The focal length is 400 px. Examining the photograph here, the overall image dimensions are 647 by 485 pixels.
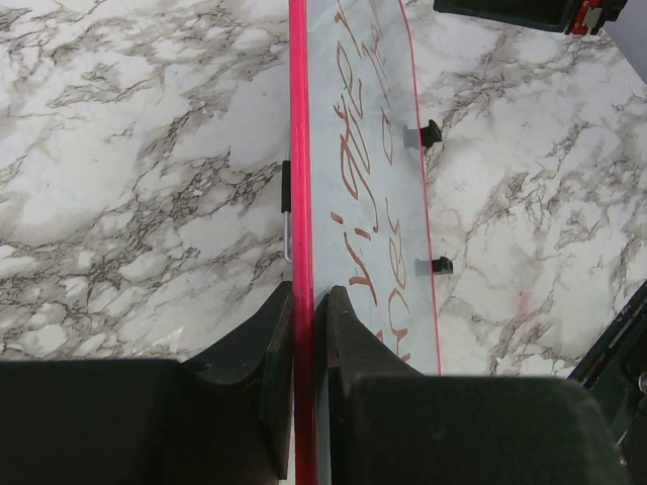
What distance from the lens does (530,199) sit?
48.5 cm

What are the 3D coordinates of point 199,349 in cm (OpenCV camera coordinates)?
(-11.2, 9.0, 34.8)

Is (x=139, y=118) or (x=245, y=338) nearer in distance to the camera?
(x=245, y=338)

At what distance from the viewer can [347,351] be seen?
0.09 m

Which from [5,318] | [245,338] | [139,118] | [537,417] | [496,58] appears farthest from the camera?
[496,58]

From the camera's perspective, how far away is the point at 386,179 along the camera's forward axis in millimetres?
257

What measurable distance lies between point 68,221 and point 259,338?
1.068 ft

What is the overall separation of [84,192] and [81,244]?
47 mm

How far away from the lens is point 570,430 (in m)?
0.03

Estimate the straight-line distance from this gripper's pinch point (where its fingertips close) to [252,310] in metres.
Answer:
0.23

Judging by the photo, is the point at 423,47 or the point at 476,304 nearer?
the point at 476,304

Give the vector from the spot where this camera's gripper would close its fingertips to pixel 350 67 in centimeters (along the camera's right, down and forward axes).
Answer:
(1.9, -11.2, 5.6)

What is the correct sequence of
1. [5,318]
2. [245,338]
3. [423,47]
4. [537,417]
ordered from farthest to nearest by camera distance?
[423,47]
[5,318]
[245,338]
[537,417]

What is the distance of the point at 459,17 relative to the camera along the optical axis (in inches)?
20.40

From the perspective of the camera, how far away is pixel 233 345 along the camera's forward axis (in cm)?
8.9

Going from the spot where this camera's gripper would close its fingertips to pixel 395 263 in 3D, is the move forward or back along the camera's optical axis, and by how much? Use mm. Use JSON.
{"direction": "forward", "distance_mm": 108}

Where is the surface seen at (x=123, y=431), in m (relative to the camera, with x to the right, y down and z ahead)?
(-0.016, 0.015, 0.032)

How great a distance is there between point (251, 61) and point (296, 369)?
39.0cm

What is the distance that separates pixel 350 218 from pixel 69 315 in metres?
0.28

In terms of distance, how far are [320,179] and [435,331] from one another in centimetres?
28.0

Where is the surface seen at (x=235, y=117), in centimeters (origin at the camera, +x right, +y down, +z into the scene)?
(-9.3, -13.2, 40.2)

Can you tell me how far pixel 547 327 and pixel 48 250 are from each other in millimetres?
513

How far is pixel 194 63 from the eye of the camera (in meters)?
0.40

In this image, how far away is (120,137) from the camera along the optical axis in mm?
367

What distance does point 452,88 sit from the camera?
0.49 meters

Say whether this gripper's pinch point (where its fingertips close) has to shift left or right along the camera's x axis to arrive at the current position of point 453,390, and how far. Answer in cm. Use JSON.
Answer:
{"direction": "right", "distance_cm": 1.7}

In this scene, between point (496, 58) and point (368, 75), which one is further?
point (496, 58)
